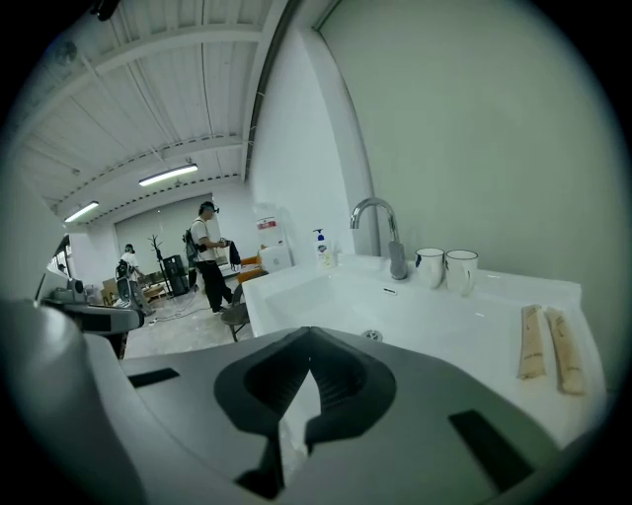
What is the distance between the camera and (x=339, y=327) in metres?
0.474

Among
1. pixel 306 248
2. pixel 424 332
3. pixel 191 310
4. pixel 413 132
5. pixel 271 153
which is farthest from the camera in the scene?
pixel 191 310

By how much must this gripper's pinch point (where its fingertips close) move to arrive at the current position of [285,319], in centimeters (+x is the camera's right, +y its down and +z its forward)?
(-9.6, 18.9, 42.2)

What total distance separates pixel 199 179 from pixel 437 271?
15.071 ft

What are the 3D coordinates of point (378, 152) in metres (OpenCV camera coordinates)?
(0.298, -0.467, 0.575)

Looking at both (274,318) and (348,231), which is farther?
(348,231)

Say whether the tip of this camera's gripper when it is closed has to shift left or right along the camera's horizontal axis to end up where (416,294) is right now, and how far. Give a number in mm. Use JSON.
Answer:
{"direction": "right", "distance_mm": 286}

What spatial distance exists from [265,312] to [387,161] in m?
0.761

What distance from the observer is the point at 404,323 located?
37.2cm

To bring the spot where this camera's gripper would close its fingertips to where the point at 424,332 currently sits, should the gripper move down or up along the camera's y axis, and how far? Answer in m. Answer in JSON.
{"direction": "down", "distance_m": 0.156}

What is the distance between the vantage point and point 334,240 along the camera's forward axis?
31.98 inches

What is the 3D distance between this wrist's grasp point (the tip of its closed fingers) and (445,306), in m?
0.376

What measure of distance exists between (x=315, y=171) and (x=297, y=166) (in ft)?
0.823

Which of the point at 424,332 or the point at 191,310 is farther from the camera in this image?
the point at 191,310

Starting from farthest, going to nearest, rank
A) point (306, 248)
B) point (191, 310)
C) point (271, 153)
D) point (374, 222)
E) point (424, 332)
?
point (191, 310) > point (271, 153) > point (306, 248) > point (374, 222) > point (424, 332)

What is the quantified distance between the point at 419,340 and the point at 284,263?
1365mm

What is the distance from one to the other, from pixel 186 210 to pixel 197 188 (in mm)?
634

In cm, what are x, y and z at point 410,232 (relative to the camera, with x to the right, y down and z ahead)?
(40.6, -9.3, 56.0)

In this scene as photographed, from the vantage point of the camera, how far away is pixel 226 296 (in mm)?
2207

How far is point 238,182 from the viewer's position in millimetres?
3451

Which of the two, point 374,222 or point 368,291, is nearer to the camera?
point 368,291

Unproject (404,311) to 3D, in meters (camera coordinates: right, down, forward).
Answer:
(0.261, 0.164, 0.377)

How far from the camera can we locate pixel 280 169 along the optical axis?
1.270 metres

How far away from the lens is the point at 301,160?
893 millimetres

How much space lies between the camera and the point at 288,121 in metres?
0.899

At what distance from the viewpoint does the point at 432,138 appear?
14.29 inches

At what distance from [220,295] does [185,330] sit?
2.459 ft
